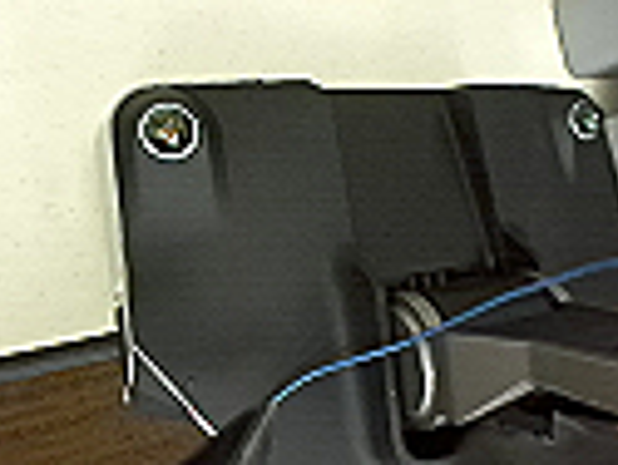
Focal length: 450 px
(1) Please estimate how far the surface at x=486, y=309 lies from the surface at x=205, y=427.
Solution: 26.8 cm
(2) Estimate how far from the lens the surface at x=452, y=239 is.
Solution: 53.8 cm
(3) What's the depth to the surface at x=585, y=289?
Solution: 55.1 cm
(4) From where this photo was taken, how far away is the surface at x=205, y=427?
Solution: 40.4 cm
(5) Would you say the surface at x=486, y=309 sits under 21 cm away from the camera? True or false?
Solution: false
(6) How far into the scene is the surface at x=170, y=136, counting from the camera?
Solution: 42.9 cm
